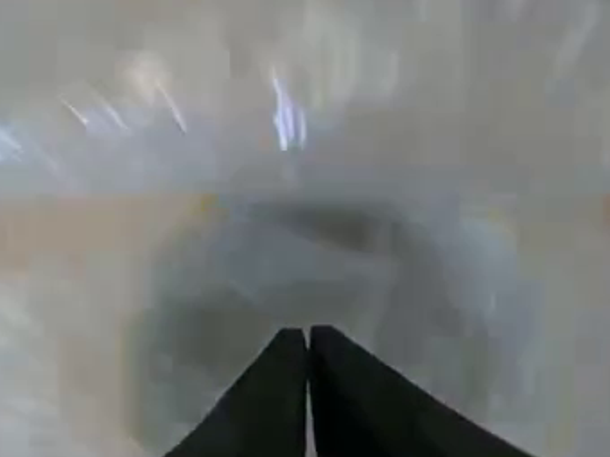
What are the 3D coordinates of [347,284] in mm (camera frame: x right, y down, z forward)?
(16, 21, 224)

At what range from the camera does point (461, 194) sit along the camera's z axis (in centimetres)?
23.5

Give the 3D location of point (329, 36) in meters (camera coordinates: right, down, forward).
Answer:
(0.009, -0.078, 0.243)

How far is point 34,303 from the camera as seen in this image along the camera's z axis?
0.694 ft

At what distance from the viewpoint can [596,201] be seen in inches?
9.42

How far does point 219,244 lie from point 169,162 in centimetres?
3.8

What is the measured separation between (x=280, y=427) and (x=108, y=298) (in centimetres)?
16.5

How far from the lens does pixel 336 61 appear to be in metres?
0.241

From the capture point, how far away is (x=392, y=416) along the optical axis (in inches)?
2.76

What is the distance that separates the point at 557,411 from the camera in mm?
223

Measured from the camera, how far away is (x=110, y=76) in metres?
0.231

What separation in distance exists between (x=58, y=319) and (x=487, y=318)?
0.536 feet

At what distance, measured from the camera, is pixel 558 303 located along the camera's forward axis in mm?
230

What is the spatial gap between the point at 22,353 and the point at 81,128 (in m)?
0.090

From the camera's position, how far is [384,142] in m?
0.236

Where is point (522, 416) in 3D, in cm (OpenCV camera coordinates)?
(8.1, 7.1, 22.1)

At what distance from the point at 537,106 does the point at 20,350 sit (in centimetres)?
22.4

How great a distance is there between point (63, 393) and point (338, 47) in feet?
0.568
